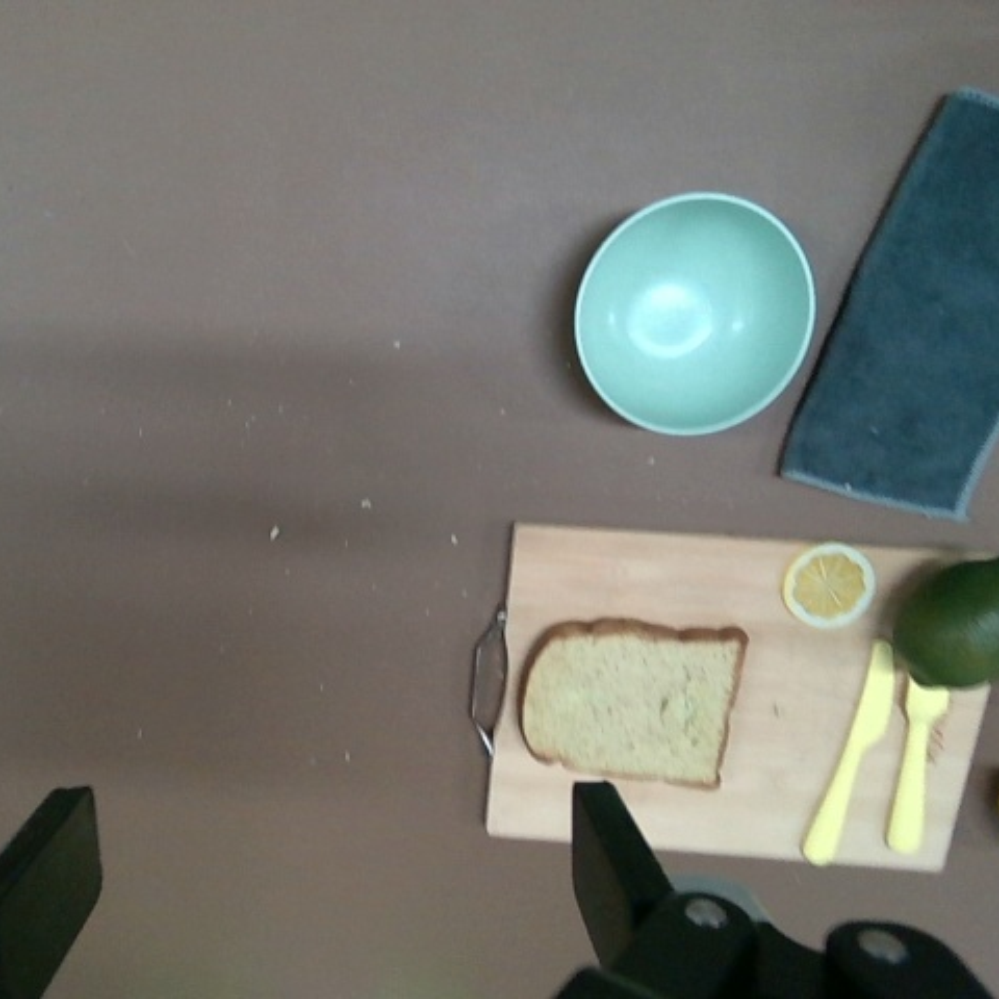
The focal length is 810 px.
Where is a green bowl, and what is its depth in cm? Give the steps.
Pixel: (698, 296)
Edge pixels: (575, 314), (814, 314)
Span in the image = 814 − 575 = 239 px
Physical span ≈ 13.2 cm
Depth = focal length × physical span / span in the image = 810 × 13.2 / 239 = 44.7 cm
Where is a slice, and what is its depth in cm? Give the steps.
Pixel: (623, 698)
Edge pixels: (524, 685), (730, 708)
Span in the image = √((730 − 524)² + (708 − 685)²) = 207 px
Physical span ≈ 13.9 cm
Depth = focal length × physical span / span in the image = 810 × 13.9 / 207 = 54.4 cm
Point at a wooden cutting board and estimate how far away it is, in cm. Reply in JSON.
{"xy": [679, 581], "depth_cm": 53.3}
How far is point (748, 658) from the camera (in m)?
0.545
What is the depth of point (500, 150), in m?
0.485
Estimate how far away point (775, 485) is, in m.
0.526
